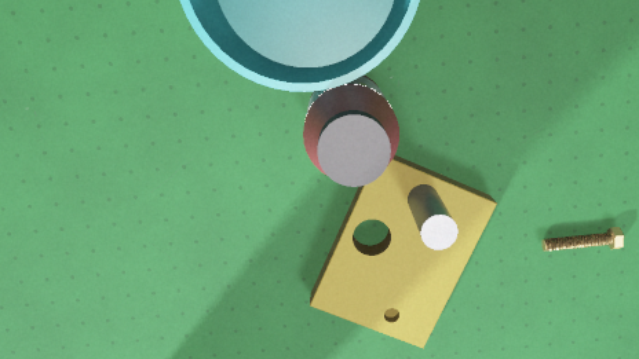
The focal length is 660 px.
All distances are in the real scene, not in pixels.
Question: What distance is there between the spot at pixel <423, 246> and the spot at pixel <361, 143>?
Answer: 13cm

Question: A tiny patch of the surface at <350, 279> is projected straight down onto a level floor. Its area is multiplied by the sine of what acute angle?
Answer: 90°

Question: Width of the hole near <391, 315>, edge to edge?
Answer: 1cm

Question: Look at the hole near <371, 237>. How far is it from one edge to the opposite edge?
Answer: 2cm

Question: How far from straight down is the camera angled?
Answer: 14°

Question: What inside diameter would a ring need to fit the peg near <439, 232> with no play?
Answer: 2cm

